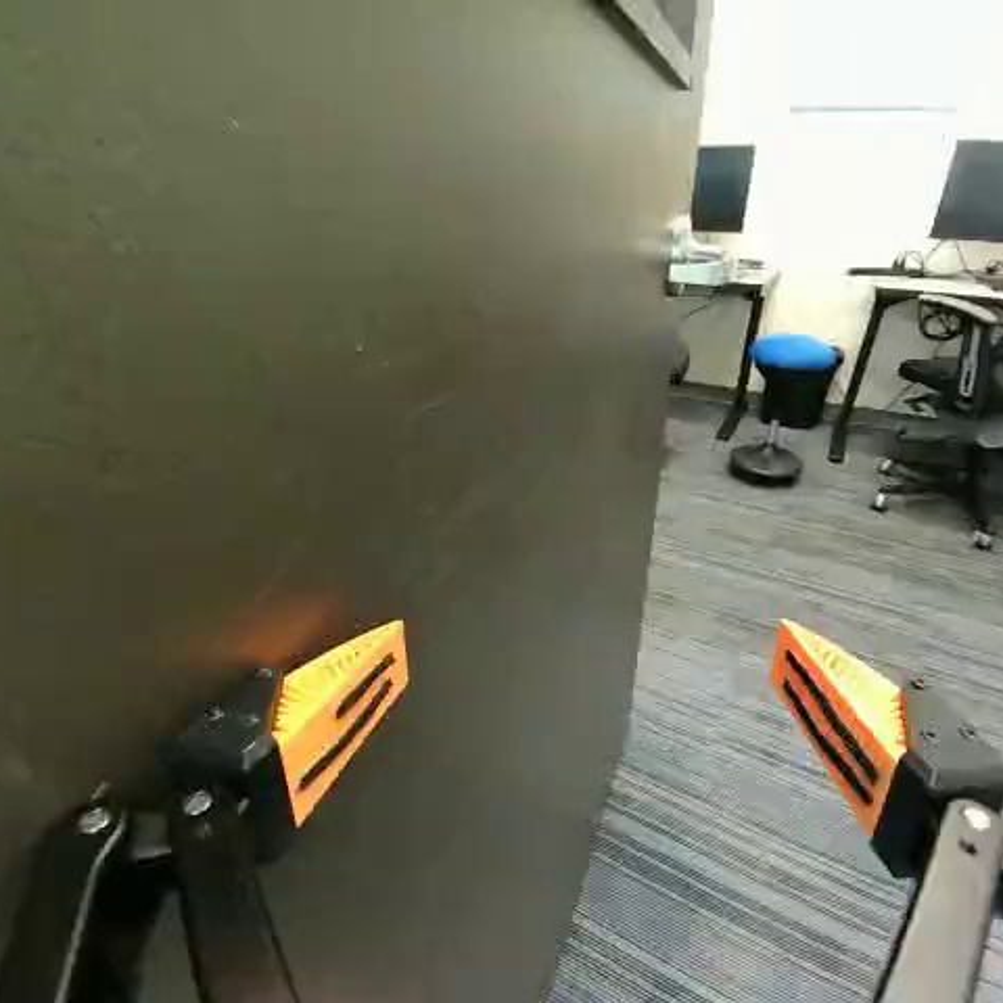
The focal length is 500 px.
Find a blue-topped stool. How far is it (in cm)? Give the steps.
Position in the image: (795, 364)
Endpoints: (749, 482), (803, 335)
Span in the image = √((803 - 749)² + (482 - 335)²) = 157 px
Actual span ≈ 62.2 cm
Distance from the camera = focal length × actual span / span in the image = 500 × 62.2 / 157 = 198.1 cm
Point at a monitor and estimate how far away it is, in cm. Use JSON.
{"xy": [719, 166], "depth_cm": 235.1}
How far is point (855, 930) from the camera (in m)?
0.854
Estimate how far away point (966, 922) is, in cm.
8.2
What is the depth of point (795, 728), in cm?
119.3
